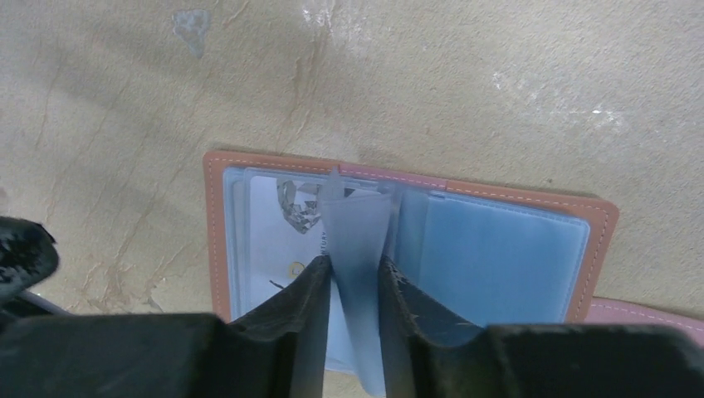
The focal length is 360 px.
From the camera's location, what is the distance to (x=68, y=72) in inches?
6.26

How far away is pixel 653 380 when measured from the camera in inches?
1.16

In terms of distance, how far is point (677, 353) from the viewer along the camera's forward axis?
0.101ft

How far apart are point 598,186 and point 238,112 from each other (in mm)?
140

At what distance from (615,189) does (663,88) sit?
0.035 metres

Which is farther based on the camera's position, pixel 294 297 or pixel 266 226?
pixel 266 226

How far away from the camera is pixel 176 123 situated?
155mm

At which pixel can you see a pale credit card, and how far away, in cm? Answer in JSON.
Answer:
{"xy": [274, 240], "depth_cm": 15.5}

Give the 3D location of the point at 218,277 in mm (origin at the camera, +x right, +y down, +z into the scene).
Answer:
(-69, 36, 177)

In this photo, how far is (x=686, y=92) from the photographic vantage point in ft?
0.371

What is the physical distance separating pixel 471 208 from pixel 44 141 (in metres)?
0.202

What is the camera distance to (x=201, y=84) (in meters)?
0.147

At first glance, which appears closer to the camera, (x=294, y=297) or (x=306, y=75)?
(x=294, y=297)

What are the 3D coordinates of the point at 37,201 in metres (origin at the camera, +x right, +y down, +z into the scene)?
(-0.170, -0.001, 0.188)

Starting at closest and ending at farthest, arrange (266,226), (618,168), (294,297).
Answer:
(294,297), (618,168), (266,226)

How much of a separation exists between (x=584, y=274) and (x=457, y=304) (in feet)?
0.159

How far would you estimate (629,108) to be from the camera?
4.63 inches

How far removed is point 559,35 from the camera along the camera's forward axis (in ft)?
0.379

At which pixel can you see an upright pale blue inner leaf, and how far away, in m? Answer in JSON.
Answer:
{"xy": [357, 224], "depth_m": 0.132}
